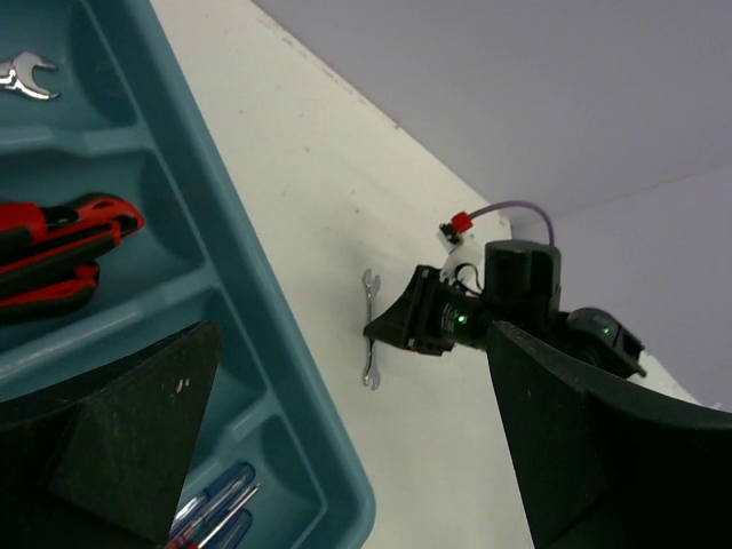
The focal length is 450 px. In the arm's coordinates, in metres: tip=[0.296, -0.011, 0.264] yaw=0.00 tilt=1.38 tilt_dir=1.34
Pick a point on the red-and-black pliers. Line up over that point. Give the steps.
Red-and-black pliers: pixel (52, 246)
Going straight down, the gripper lands at: (70, 398)
Offset right in the image: about -0.047 m
Offset up in the image: about 0.086 m
Image right, in the arm's axes = (cos(yaw), sin(yaw)) = (cos(0.00), sin(0.00)) = (1.000, 0.000)
Image up, in the arm's axes = (-sin(yaw), cos(yaw)) = (0.000, 1.000)
Move = offset right * image right + offset up * image up = -0.047 * (1.000, 0.000) + 0.086 * (0.000, 1.000) = (-0.047, 0.086) m
Goal = tip + move = (0.296, -0.011) + (-0.047, 0.086) = (0.249, 0.075) m
Distance to move = sqrt((-0.047)^2 + 0.086^2) = 0.098 m
Already lined up (within 0.02 m)? 0.098 >= 0.02, so no
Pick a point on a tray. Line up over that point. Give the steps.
Tray: pixel (122, 132)
Going straight down, the gripper lands at: (70, 398)
Offset right in the image: about -0.026 m (as if seen from straight overhead; perspective puts the point's pixel right of the landing spot)
Offset up in the image: about 0.185 m
Image right, in the arm's axes = (cos(yaw), sin(yaw)) = (cos(0.00), sin(0.00)) = (1.000, 0.000)
Image up, in the arm's axes = (-sin(yaw), cos(yaw)) = (0.000, 1.000)
Move = offset right * image right + offset up * image up = -0.026 * (1.000, 0.000) + 0.185 * (0.000, 1.000) = (-0.026, 0.185) m
Goal = tip + move = (0.296, -0.011) + (-0.026, 0.185) = (0.270, 0.174) m
Distance to move = sqrt((-0.026)^2 + 0.185^2) = 0.187 m
Already lined up (within 0.02 m)? 0.187 >= 0.02, so no
